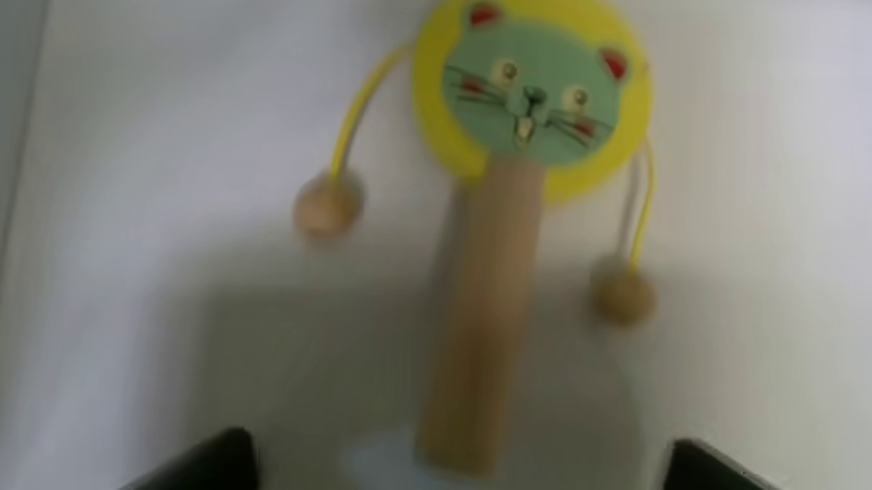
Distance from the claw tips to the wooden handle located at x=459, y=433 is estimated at 3 mm.
